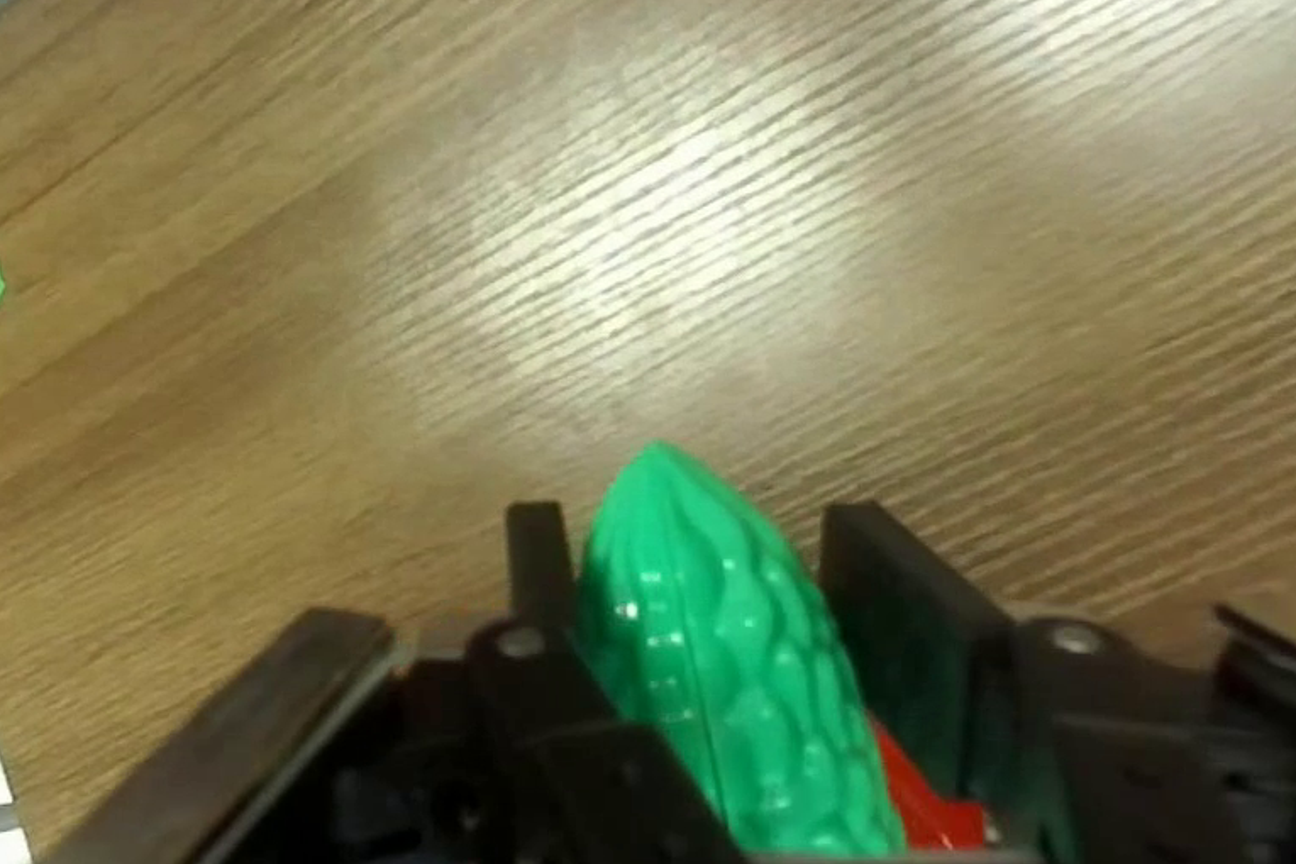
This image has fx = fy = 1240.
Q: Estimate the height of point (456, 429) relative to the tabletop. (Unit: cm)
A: 0.0
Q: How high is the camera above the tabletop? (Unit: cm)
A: 26.7
